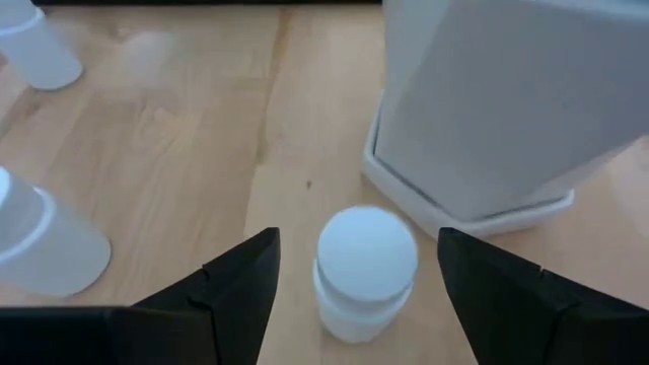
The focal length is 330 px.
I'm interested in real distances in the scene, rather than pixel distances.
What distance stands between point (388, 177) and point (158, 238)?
0.452 ft

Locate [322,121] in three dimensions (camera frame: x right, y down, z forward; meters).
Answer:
(-0.002, -0.047, 0.244)

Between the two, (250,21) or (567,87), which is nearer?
(567,87)

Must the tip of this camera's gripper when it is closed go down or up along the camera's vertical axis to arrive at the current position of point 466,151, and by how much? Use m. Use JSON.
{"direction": "up", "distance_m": 0.032}

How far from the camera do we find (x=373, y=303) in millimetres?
108

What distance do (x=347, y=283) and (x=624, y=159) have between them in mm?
231

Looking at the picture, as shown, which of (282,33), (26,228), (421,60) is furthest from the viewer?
(282,33)

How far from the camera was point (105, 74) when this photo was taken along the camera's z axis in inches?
10.86

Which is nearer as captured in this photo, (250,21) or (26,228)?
(26,228)

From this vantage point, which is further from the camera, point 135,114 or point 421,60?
point 135,114

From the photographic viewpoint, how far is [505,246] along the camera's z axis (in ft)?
0.612

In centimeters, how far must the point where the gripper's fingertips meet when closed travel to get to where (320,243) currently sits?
1.4

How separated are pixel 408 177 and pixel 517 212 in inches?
2.28

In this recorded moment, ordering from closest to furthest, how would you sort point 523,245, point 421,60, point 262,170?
point 421,60, point 523,245, point 262,170

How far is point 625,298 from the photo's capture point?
0.170 metres

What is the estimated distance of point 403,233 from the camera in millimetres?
118

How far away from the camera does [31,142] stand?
0.233 metres

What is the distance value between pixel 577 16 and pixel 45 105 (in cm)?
33.1

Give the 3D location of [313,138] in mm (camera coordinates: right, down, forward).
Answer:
(-9, -33, 234)

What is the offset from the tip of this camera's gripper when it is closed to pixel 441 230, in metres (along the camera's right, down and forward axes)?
(0.026, -0.004, -0.004)

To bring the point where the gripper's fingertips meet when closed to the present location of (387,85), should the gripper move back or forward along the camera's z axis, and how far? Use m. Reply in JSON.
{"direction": "forward", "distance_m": 0.044}

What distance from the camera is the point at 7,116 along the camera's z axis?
247 mm

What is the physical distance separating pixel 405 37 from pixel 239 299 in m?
0.106

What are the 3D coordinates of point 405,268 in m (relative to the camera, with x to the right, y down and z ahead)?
(0.027, 0.028, 0.112)

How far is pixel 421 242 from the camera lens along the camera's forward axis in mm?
189

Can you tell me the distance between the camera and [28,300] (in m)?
0.170

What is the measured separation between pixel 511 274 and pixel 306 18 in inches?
12.56
